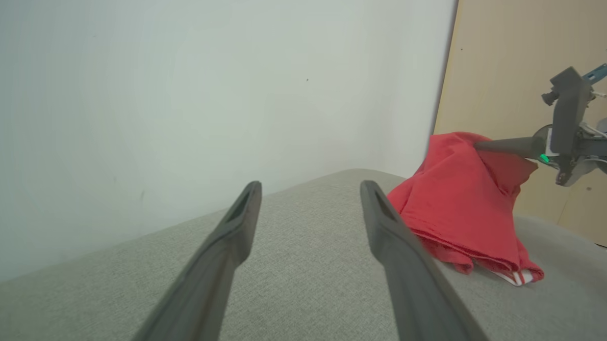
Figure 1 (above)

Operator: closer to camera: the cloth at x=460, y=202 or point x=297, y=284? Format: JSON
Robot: {"estimate": "point x=297, y=284"}
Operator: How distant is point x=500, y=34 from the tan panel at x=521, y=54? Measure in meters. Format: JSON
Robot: {"estimate_m": 0.096}
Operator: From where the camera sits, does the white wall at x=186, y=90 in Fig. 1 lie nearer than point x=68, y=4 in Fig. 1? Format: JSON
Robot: {"estimate": false}
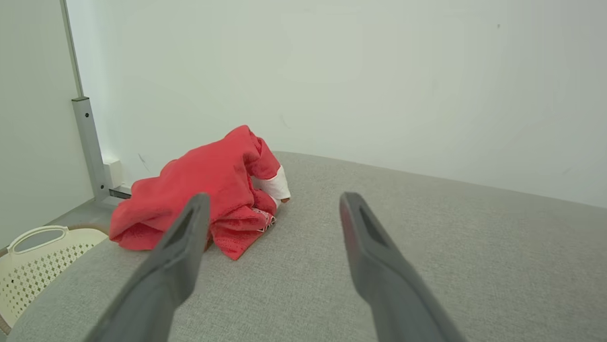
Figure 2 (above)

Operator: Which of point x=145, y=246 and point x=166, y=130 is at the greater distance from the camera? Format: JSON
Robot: {"estimate": "point x=166, y=130"}
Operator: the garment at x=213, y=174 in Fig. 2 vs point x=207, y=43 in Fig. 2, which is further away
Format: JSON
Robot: {"estimate": "point x=207, y=43 in Fig. 2"}
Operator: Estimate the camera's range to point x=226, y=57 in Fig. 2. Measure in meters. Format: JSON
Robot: {"estimate_m": 0.785}
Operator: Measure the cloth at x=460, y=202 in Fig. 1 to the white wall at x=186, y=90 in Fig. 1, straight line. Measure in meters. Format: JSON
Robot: {"estimate_m": 0.447}
